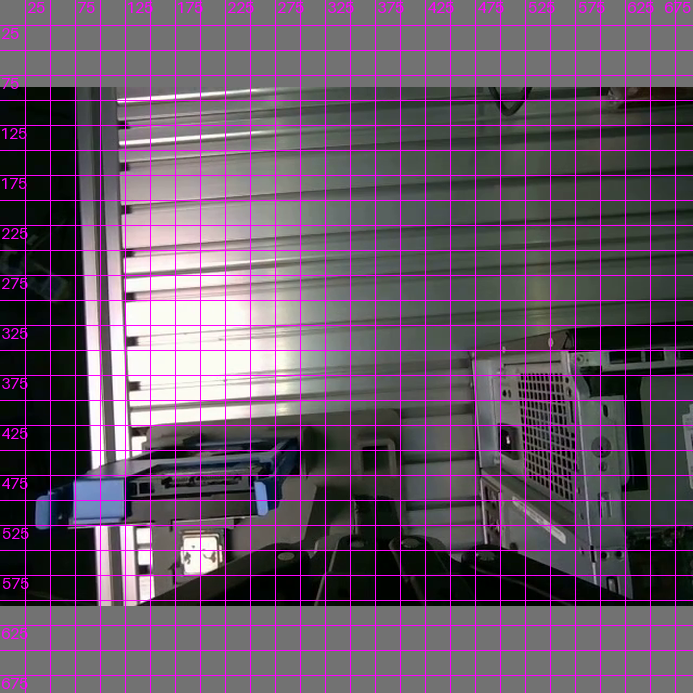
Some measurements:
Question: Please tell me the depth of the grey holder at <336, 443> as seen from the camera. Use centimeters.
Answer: 36.6 centimeters

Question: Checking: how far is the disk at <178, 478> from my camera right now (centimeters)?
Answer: 22.1 centimeters

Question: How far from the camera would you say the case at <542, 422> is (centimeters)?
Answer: 27.3 centimeters

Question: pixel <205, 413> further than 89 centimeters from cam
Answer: No

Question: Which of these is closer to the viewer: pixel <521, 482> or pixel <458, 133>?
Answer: Pixel <521, 482>

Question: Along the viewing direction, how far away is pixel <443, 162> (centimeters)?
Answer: 38.3 centimeters

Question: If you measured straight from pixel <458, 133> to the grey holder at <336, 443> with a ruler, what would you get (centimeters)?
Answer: 29.7 centimeters

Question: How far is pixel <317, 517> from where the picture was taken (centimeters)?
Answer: 29.9 centimeters

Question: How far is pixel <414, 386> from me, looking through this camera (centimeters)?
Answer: 37.4 centimeters

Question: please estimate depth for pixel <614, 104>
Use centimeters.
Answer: 38.3 centimeters

